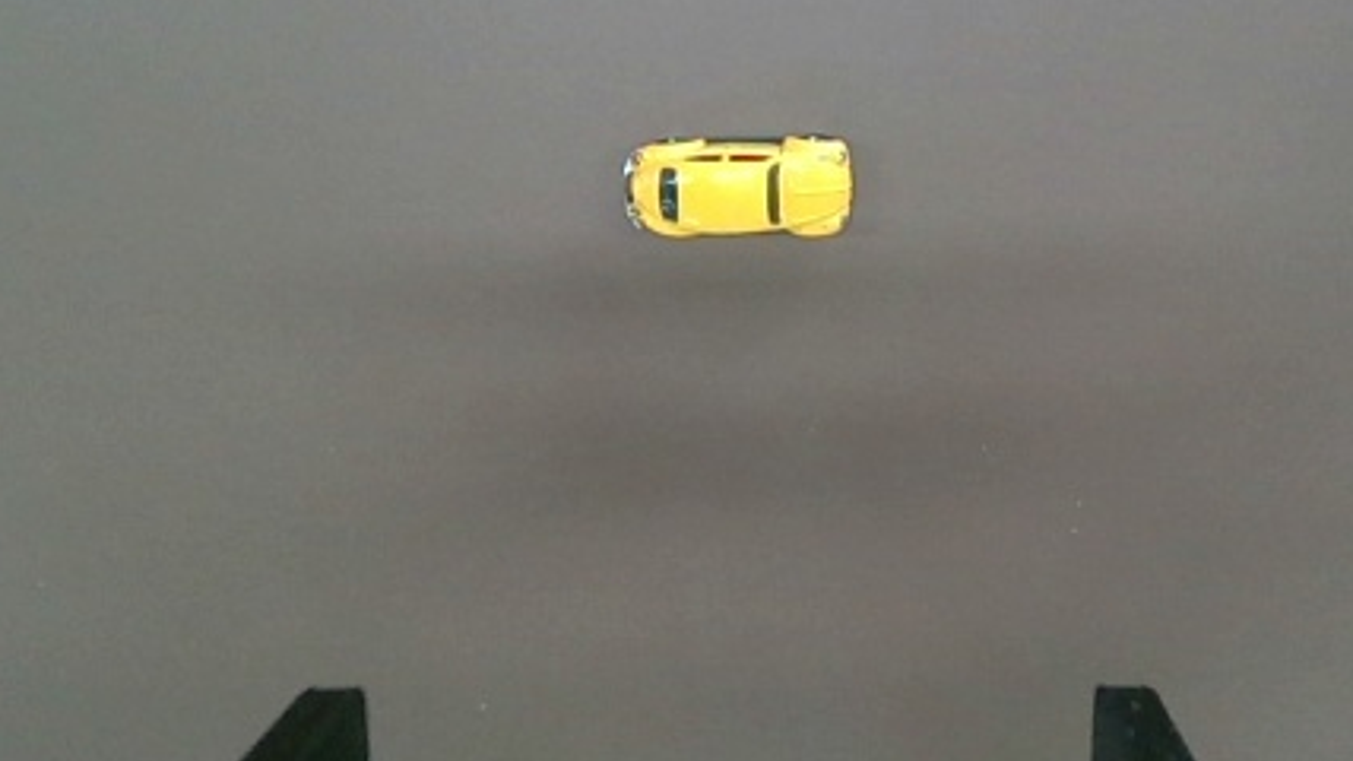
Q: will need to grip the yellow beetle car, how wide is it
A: 5 centimetres.
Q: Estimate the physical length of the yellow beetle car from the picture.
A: 11 centimetres.
